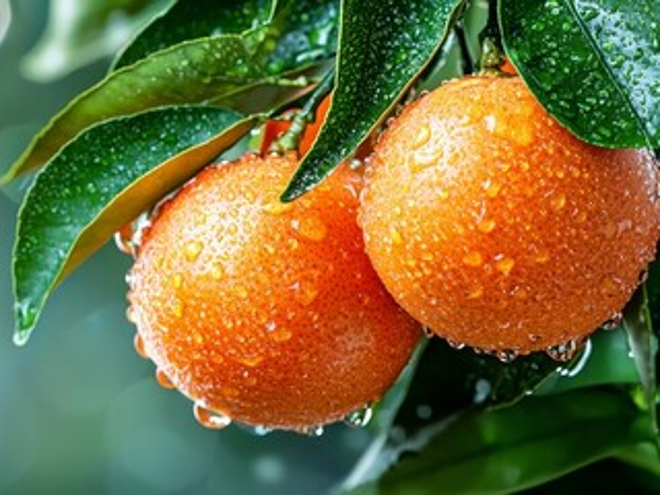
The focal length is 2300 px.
the ripe orange at (267, 300)–the dark green leaf at (149, 89) distance: 8 centimetres
the dark green leaf at (149, 89) depth: 57 centimetres
camera-to-point at (166, 314) distance: 53 centimetres
the point at (500, 133) depth value: 50 centimetres
3D dist the point at (166, 314) to the point at (500, 133): 9 centimetres
the ripe orange at (267, 300) depth value: 52 centimetres
the point at (440, 141) to the point at (353, 351) straight line: 6 centimetres
